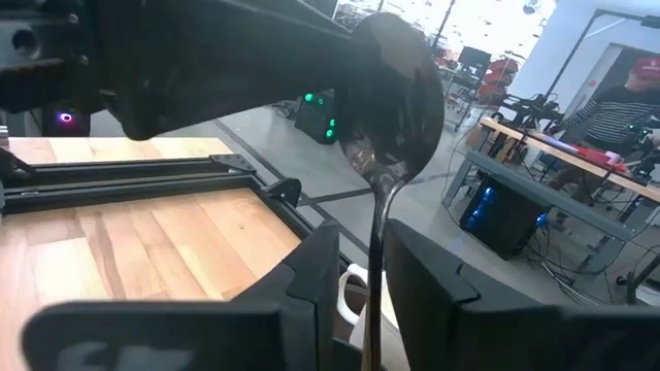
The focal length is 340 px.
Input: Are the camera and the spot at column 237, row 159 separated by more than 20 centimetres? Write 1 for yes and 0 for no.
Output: 1
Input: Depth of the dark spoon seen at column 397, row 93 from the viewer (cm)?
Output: approx. 11 centimetres
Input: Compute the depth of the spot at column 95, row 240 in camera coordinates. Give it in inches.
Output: approx. 14 inches
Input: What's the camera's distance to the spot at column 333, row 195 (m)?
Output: approx. 2.55 metres
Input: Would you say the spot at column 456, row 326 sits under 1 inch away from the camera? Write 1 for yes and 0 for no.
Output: 0
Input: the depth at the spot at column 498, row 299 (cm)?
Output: approx. 6 centimetres
